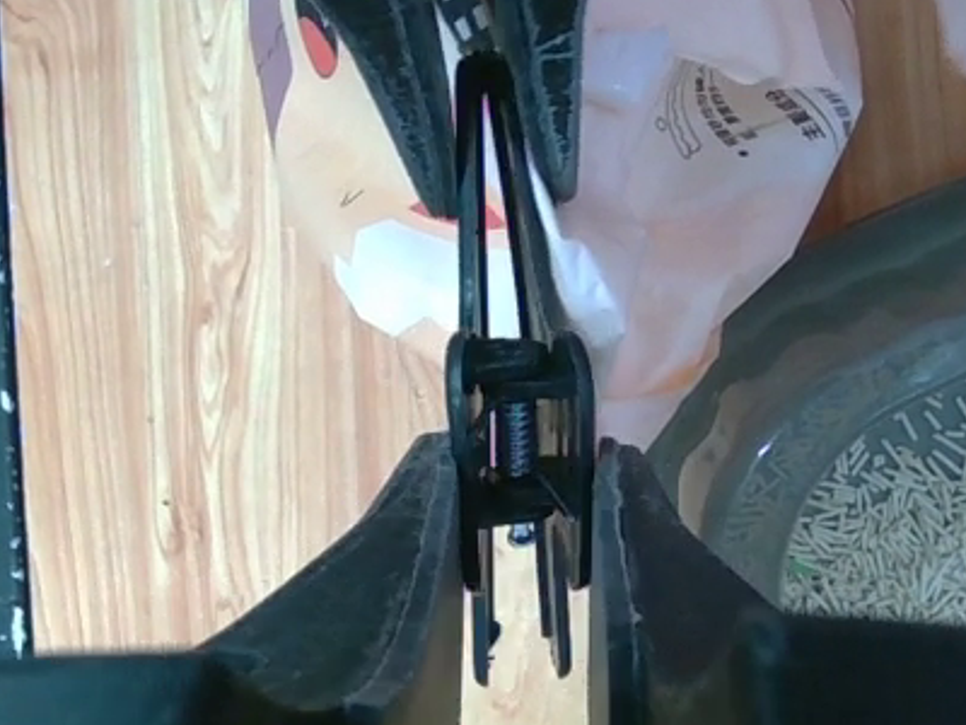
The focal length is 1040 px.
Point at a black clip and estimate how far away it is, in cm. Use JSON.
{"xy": [522, 404], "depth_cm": 13.9}
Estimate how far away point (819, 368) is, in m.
0.18
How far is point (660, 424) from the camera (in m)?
0.18
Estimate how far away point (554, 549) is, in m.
0.14
